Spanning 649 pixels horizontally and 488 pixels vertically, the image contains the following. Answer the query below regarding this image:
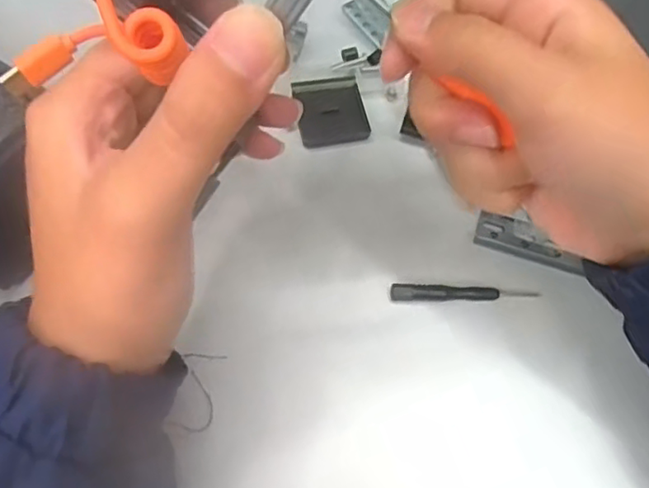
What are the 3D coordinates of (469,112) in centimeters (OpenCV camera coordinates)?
(4.9, -4.4, 20.2)

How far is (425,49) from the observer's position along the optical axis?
0.191 m

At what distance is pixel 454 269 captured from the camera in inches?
11.60

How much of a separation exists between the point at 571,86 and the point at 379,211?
14.7cm

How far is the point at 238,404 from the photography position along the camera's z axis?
25.8cm

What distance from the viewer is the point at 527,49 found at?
0.578 ft

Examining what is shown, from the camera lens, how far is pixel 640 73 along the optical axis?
7.03 inches

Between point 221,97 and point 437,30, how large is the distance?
8.4 cm

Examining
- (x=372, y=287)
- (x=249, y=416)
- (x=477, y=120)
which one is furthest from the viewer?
(x=372, y=287)

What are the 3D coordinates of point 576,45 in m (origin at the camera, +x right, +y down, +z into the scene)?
(0.077, -0.061, 0.183)

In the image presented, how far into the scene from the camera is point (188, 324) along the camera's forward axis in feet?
0.905

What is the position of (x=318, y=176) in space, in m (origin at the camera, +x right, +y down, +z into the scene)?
(-0.003, -0.036, 0.315)

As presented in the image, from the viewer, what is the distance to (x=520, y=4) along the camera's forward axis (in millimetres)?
195

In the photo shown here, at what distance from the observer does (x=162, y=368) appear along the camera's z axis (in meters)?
0.195

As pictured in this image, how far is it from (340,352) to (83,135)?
0.147 metres

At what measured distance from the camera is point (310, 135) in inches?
12.80

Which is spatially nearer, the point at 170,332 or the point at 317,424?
the point at 170,332

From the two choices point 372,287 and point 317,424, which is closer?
point 317,424

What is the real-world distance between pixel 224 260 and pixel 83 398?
12.9cm

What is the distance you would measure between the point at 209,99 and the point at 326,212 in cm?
17.3

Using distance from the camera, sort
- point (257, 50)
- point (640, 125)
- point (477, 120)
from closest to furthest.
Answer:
point (257, 50), point (640, 125), point (477, 120)

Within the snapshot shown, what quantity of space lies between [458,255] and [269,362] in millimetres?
108

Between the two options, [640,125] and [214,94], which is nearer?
[214,94]
